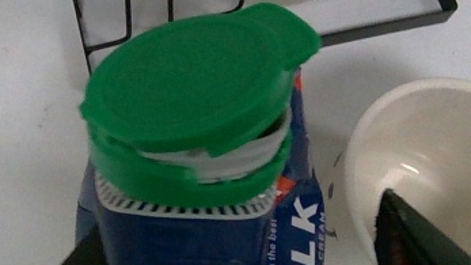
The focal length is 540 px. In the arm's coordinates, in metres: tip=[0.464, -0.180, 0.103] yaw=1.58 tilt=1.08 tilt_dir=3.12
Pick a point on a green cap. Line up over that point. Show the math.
Green cap: at (193, 84)
Where the gripper would land: (248, 193)
Gap right in the picture ≈ -0.013 m
Gap up in the picture ≈ 0.002 m
Picture right, in the arm's axes = (cos(yaw), sin(yaw)) = (cos(1.58), sin(1.58)) = (-0.009, 1.000)
Picture up, in the arm's axes = (-sin(yaw), cos(yaw)) = (-1.000, -0.009)
Move = gap right * picture right + gap up * picture up = -0.013 * (-0.009, 1.000) + 0.002 * (-1.000, -0.009) = (-0.002, -0.013) m
Target = tip + move = (0.464, -0.180) + (-0.002, -0.013) = (0.462, -0.193) m
Length of the move = sqrt((-0.002)^2 + (-0.013)^2) = 0.013 m
Already lined up (within 0.02 m)? 0.013 < 0.02, so yes
